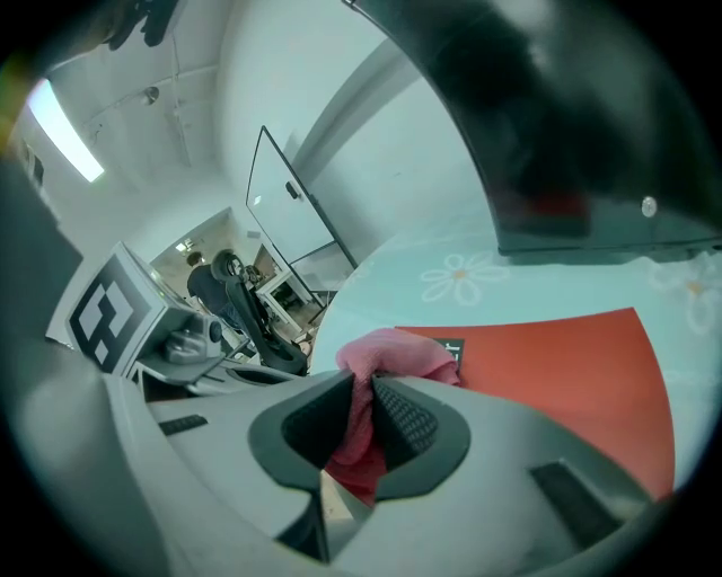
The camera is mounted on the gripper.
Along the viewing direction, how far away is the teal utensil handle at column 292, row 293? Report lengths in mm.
Teal utensil handle not visible
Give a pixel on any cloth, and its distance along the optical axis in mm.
column 395, row 353, 97 mm
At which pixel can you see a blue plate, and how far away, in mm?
Can't see any blue plate
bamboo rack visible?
No
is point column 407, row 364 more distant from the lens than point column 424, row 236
No
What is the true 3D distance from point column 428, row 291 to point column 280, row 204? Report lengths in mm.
Around 1307 mm
